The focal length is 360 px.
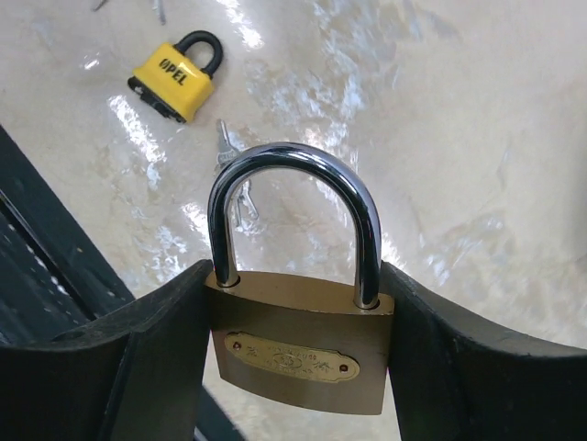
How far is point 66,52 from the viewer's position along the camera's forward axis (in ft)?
0.882

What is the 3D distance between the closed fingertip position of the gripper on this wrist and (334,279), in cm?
16.2

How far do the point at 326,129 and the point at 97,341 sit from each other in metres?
0.248

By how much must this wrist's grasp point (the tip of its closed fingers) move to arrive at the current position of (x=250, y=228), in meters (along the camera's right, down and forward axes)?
(-0.039, -0.016, 0.146)

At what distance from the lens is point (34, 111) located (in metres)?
0.273

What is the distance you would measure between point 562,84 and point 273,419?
0.377m

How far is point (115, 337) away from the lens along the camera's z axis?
0.236ft

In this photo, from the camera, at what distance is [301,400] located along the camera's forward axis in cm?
12.8

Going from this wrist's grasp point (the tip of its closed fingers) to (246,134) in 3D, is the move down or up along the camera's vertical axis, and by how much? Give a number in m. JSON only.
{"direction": "up", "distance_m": 0.090}

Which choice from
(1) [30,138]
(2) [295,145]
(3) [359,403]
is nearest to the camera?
(2) [295,145]

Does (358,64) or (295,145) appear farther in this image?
(358,64)

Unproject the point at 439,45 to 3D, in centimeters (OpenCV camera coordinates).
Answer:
(11.1, -14.4, 28.5)

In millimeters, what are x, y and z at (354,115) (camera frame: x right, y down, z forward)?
(43, -89, 288)

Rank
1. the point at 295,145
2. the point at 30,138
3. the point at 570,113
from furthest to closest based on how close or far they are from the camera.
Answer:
the point at 570,113, the point at 30,138, the point at 295,145

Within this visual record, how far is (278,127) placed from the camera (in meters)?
0.286

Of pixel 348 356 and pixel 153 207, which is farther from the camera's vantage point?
pixel 153 207

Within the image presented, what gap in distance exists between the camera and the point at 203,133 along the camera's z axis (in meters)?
0.283

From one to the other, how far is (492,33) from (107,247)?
35.5cm

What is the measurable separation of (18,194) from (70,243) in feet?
0.175

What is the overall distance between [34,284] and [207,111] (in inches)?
7.75

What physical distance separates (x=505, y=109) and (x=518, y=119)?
0.014m

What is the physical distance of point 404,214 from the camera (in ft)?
0.991

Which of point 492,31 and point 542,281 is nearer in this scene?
point 492,31

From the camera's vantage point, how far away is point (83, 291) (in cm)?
29.5

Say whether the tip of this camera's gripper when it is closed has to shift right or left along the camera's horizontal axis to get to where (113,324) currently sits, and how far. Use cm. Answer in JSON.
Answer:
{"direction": "left", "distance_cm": 4.2}

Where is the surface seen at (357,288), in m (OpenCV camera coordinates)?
(0.018, 0.019, 0.112)

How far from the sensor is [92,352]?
0.060 meters
